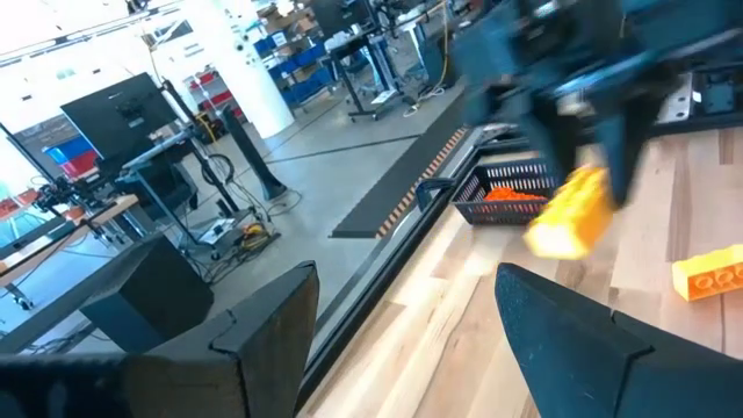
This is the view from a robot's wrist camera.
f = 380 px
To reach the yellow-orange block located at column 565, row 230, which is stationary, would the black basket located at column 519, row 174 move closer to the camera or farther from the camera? closer
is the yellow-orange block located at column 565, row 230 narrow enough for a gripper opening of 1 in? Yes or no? no
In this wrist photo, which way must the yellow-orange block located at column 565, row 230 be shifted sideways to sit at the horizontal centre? left
